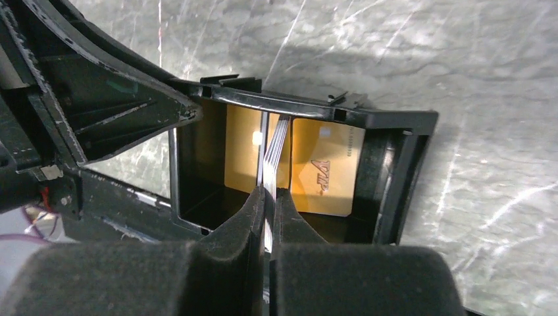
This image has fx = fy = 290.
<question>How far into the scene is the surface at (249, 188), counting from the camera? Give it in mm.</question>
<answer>273 mm.</answer>
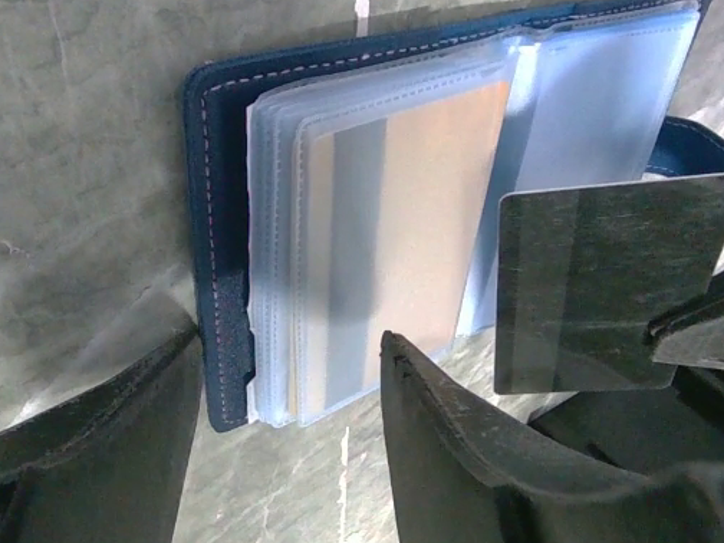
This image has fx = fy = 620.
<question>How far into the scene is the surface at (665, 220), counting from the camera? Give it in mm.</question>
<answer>158 mm.</answer>
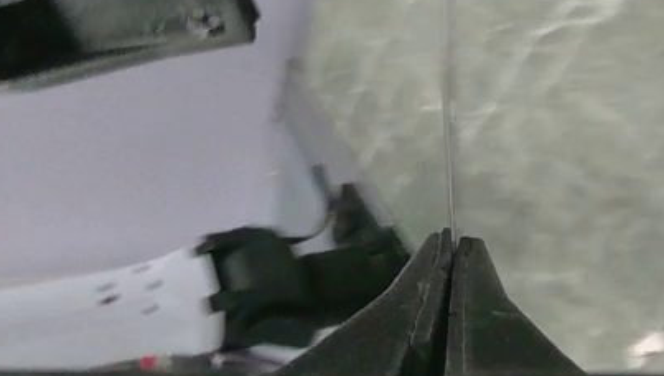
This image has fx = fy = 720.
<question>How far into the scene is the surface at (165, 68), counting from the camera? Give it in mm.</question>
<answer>765 mm.</answer>
